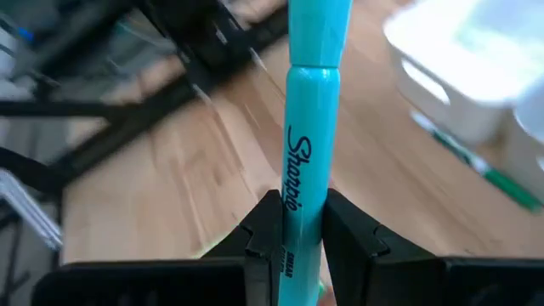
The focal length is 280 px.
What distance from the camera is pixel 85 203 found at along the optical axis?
0.452 meters

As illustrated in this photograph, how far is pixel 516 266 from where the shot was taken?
3.6 cm

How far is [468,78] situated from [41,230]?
0.596 metres

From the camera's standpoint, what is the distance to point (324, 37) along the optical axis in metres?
0.076

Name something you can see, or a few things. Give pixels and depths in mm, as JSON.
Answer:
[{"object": "teal marker", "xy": [310, 127], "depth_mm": 84}]

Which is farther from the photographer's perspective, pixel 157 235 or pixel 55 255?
pixel 55 255

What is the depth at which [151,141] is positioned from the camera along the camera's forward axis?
46.4 centimetres

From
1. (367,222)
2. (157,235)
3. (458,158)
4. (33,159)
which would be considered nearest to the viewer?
(367,222)

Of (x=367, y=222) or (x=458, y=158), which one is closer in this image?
(x=367, y=222)

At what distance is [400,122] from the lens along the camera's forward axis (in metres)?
0.314

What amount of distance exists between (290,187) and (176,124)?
1.355 ft

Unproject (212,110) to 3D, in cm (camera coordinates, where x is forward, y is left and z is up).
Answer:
(44.5, 10.6, 7.0)

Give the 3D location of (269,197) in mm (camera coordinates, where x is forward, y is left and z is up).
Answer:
(97, 3, -15)

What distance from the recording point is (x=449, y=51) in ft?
1.078

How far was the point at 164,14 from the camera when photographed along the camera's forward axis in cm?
35.7

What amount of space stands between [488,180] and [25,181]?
2.080ft

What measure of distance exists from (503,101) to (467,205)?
97 mm

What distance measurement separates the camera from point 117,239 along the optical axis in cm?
39.0
